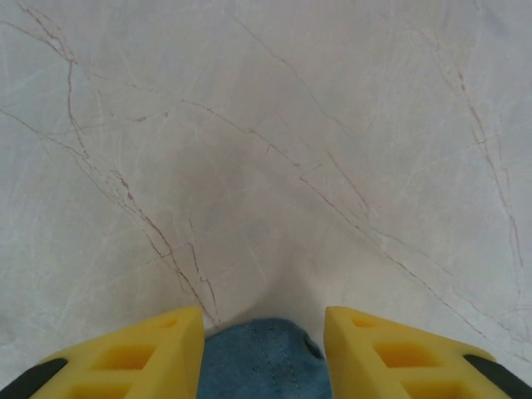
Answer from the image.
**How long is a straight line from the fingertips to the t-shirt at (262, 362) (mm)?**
15

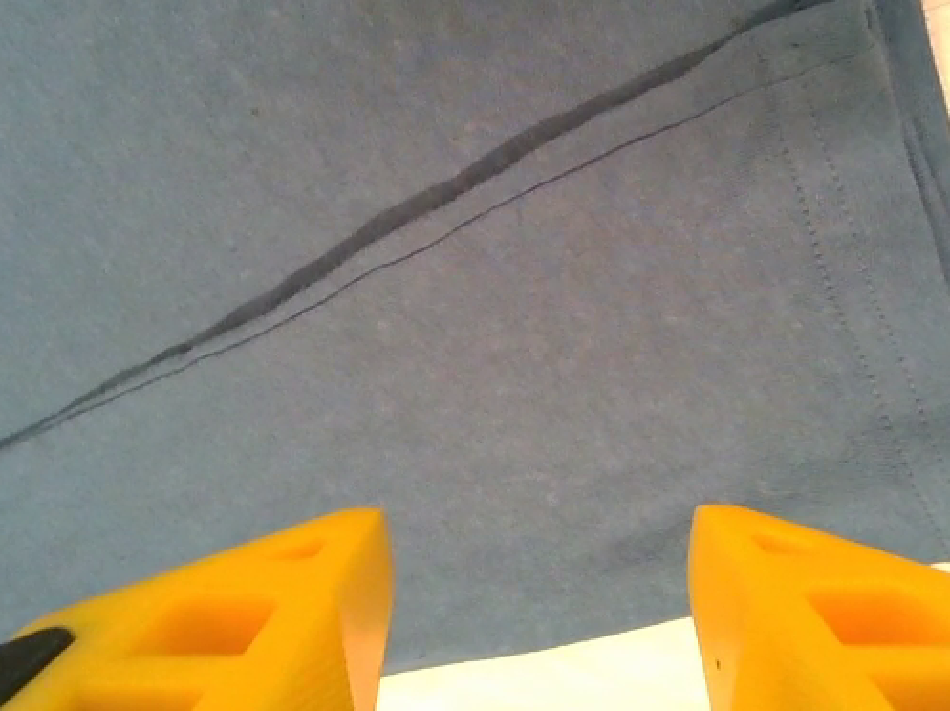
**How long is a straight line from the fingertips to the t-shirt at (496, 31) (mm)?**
92

